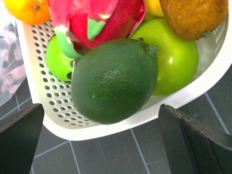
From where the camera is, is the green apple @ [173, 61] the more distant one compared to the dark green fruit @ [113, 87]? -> yep
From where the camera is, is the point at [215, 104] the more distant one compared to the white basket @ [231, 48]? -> yep
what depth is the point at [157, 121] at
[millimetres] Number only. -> 262
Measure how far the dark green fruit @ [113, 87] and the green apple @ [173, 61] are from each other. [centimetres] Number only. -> 7.3
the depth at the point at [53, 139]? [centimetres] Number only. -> 34.3
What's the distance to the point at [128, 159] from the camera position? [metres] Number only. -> 0.275
